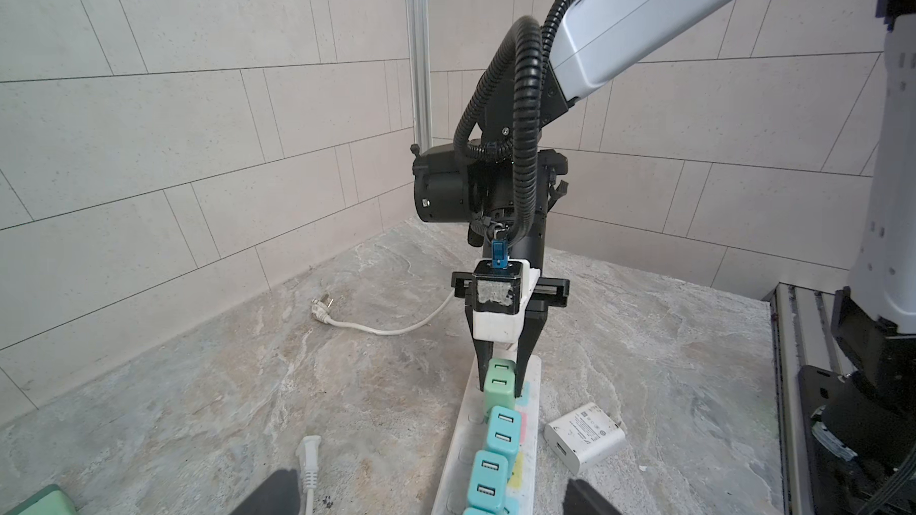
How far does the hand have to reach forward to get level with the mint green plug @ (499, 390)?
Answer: 170 millimetres
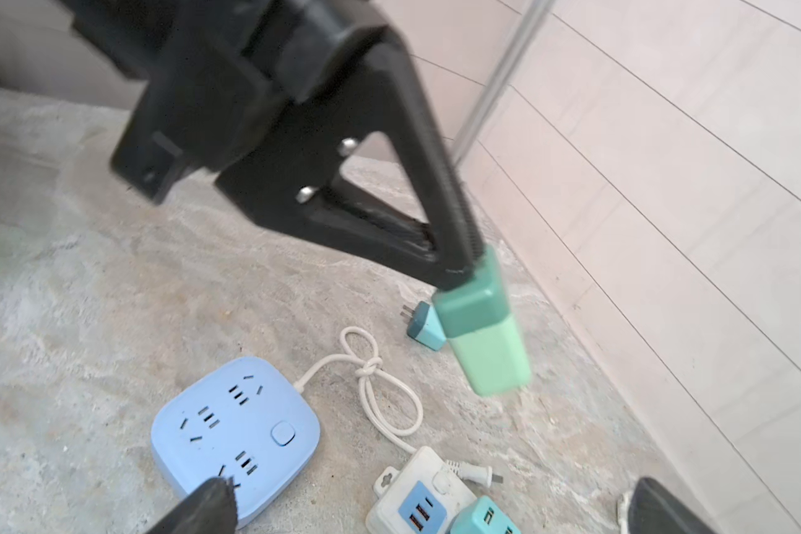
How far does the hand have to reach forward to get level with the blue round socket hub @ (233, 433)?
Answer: 158 millimetres
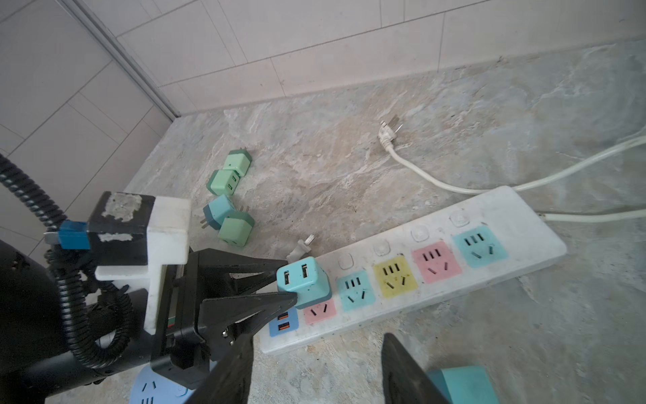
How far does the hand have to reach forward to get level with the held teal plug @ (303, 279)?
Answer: 96 millimetres
